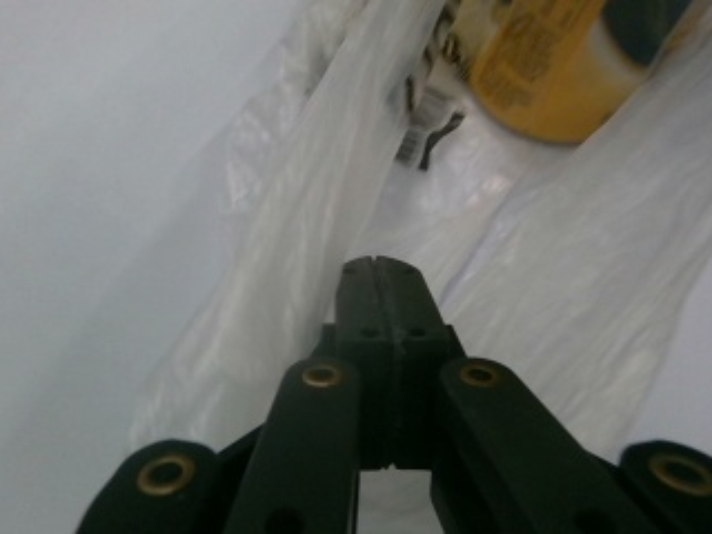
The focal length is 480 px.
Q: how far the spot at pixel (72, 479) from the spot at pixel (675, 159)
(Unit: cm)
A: 22.6 cm
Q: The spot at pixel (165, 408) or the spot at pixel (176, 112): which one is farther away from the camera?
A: the spot at pixel (176, 112)
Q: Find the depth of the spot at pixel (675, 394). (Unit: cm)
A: 15.0 cm
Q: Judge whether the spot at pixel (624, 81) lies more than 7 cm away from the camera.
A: yes
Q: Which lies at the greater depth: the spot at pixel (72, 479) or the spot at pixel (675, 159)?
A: the spot at pixel (675, 159)
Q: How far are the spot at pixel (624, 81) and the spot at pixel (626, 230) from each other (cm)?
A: 4.9 cm
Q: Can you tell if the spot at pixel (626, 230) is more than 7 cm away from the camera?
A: yes
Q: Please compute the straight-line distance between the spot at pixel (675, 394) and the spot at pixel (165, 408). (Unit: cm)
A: 14.6 cm
